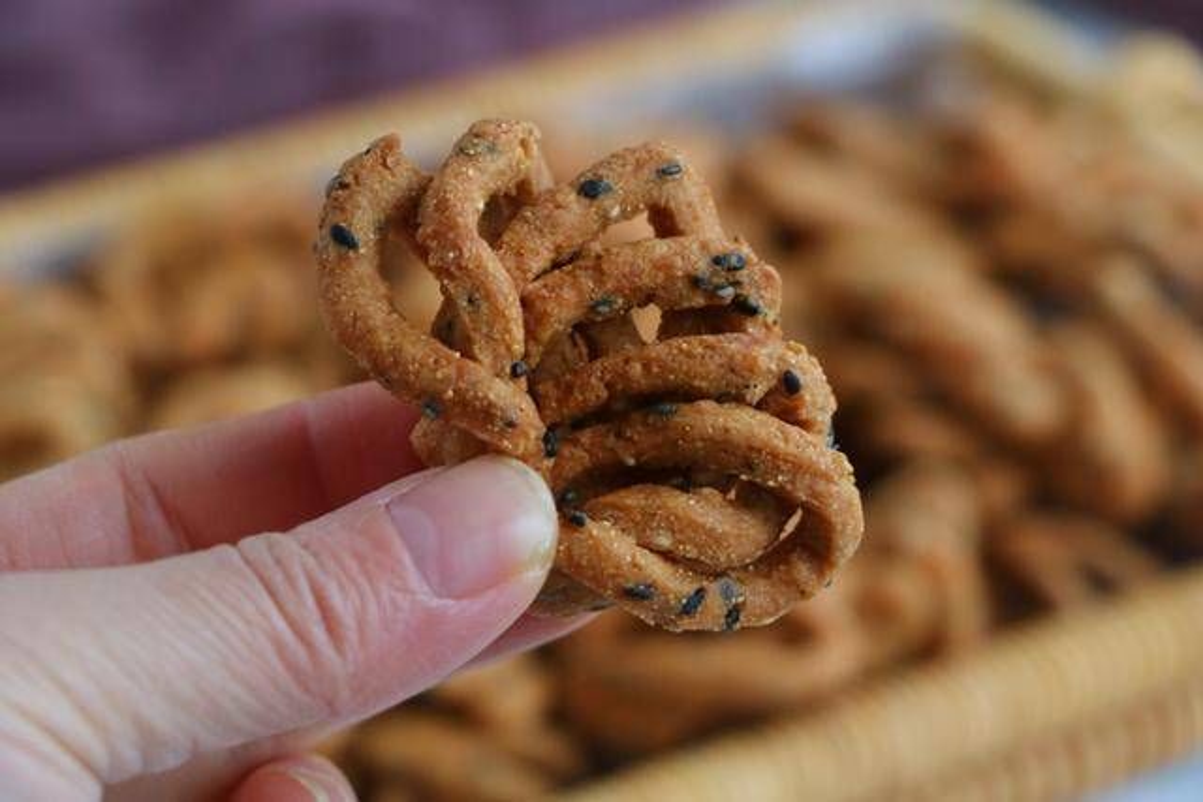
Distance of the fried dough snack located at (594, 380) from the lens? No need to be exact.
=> 198 mm
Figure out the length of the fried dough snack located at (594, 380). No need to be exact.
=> 55 mm
